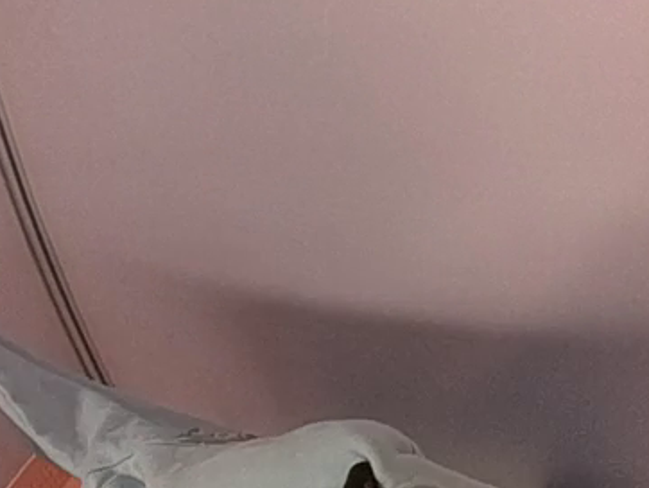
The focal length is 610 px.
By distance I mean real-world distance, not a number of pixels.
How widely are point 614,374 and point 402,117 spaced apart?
10.73 inches

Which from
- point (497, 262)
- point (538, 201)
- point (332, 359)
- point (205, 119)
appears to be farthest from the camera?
point (332, 359)

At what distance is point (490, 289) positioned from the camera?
0.488 metres

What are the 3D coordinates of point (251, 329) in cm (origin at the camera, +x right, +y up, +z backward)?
(-8.3, -9.7, -69.2)

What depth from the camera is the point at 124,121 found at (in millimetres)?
661

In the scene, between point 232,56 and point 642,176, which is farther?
point 232,56

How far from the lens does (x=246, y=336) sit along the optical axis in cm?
70.4

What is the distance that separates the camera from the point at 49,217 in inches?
34.32

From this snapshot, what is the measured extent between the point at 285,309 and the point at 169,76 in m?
0.268

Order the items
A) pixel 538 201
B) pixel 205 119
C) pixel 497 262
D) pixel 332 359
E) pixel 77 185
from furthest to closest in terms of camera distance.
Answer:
pixel 77 185
pixel 332 359
pixel 205 119
pixel 497 262
pixel 538 201

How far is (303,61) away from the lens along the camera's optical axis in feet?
1.608

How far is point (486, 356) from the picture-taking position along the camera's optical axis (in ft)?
1.713

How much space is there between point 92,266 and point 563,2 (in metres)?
0.725

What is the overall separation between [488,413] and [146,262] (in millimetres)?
453

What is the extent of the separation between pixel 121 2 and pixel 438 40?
361 mm

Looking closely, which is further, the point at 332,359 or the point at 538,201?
the point at 332,359

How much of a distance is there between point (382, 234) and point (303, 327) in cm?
16.5

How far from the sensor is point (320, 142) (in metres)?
0.519

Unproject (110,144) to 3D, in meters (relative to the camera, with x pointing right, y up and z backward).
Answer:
(-0.258, 0.114, -0.698)

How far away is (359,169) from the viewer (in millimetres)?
509

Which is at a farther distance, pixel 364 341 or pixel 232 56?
pixel 364 341

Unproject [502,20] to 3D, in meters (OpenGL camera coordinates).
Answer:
(0.121, 0.151, -0.384)

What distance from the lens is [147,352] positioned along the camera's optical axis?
86.1 cm
